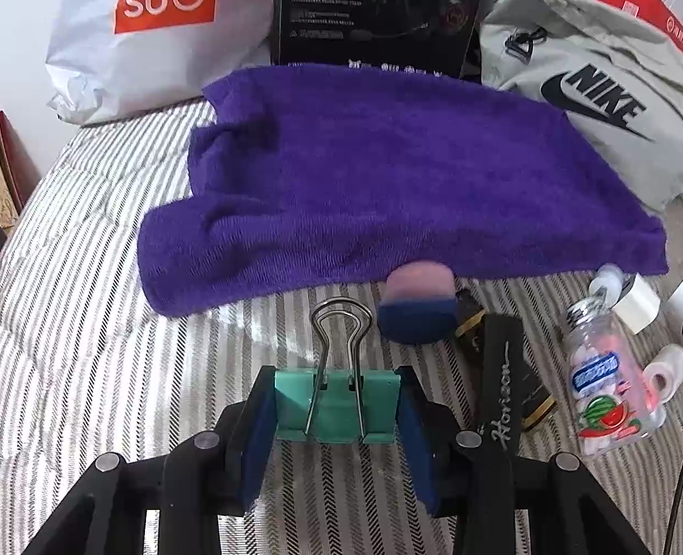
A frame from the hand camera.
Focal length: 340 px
lens-to-pixel (172, 457) distance (centimeters): 6.3
distant one of pixel (408, 435), pixel (202, 326): pixel (202, 326)
pixel (408, 87)-pixel (537, 210) closer to camera: pixel (537, 210)
